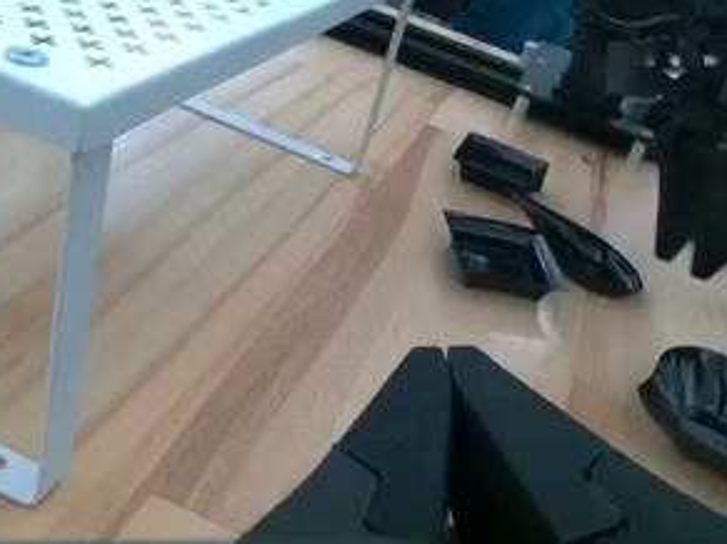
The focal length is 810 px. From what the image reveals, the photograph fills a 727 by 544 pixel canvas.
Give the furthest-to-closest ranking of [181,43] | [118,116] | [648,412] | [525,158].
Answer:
[525,158] → [648,412] → [181,43] → [118,116]

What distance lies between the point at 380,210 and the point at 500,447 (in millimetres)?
421

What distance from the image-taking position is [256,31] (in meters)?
0.260

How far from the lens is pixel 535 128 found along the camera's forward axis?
709 millimetres

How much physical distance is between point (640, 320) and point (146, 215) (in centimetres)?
28.5

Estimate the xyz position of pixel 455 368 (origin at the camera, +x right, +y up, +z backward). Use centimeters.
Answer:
(1.1, -1.1, -9.7)

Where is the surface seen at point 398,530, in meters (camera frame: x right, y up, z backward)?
(0.003, -0.019, -0.061)

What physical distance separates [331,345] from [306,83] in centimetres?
32.5

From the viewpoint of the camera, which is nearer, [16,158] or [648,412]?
[648,412]

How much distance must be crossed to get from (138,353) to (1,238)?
0.095 meters

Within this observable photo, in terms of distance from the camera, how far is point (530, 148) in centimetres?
66.1

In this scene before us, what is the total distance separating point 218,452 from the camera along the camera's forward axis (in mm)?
297

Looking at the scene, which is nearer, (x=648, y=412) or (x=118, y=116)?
(x=118, y=116)

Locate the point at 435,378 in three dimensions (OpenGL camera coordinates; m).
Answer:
(0.008, -0.012, -0.094)

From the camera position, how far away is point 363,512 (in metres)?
0.063

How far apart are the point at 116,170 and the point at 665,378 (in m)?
0.305

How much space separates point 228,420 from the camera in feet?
1.024

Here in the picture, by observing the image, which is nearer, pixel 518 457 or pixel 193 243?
pixel 518 457

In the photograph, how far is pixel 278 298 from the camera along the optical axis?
1.272ft

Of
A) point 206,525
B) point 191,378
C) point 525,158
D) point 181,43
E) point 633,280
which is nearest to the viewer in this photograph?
point 181,43

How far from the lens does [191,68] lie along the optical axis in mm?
226

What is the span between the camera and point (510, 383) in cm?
9.1

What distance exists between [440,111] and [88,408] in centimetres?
45.3
